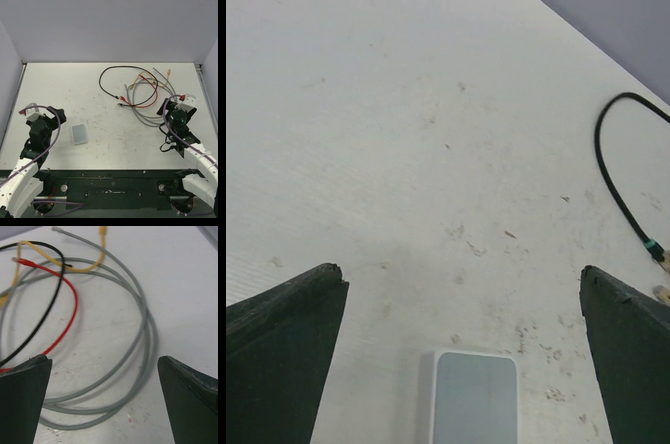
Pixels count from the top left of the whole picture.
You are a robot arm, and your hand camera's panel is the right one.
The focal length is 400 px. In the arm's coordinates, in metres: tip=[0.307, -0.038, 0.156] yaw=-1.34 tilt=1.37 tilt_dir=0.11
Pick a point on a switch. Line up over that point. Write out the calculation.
Switch: pixel (471, 400)
Going straight down, the gripper lands at: (351, 336)
Gap right in the image ≈ 0.081 m
Gap up in the image ≈ -0.037 m
Image right, in the arm's axes = (cos(yaw), sin(yaw)) = (cos(-1.34), sin(-1.34)) = (0.229, -0.973)
Image up, in the arm's axes = (-sin(yaw), cos(yaw)) = (0.973, 0.229)
Move = gap right × image right + gap up × image up = 0.081 × (0.229, -0.973) + (-0.037) × (0.973, 0.229) = (-0.017, -0.087) m
Goal = tip + move = (0.307, -0.038) + (-0.017, -0.087) = (0.290, -0.125) m
Length of the move = √((-0.017)² + (-0.087)²) = 0.089 m
Lined up before moving (within 0.02 m)? 0.089 ≥ 0.02, so no
